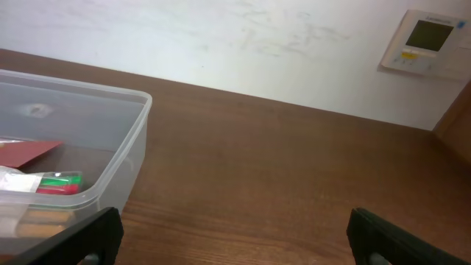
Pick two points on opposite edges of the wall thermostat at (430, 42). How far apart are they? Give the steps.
Actual size ~ 13.1 cm
Edge pixels: (424, 74), (436, 14)
Size in pixels = sqrt((436 - 424)**2 + (74 - 14)**2) = 61 px
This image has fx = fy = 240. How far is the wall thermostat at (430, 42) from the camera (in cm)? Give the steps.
Distance from the camera = focal length * actual size / size in pixels = 240 * 13.1 / 61 = 51.5 cm
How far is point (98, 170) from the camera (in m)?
0.322
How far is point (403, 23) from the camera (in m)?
0.505
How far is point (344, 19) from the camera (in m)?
0.524
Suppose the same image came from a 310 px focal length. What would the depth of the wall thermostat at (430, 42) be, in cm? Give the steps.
Distance from the camera = focal length * actual size / size in pixels = 310 * 13.1 / 61 = 66.6 cm
